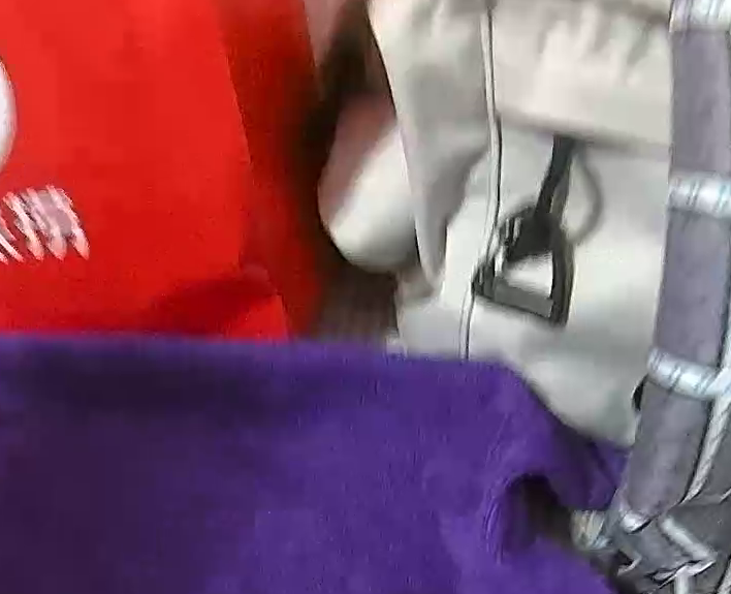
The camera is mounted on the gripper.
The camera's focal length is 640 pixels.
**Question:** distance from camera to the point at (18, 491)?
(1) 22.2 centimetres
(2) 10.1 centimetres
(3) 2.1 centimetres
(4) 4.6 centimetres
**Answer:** 1

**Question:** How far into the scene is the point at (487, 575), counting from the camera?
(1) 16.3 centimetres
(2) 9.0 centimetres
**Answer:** 1

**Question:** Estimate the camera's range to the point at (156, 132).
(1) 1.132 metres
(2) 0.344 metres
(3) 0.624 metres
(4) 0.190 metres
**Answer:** 4

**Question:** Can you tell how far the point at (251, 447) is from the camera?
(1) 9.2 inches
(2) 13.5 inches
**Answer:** 1

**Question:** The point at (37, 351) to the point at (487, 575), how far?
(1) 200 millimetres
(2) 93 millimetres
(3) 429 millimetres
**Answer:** 1

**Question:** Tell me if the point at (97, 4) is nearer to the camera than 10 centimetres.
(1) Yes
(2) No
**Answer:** 2

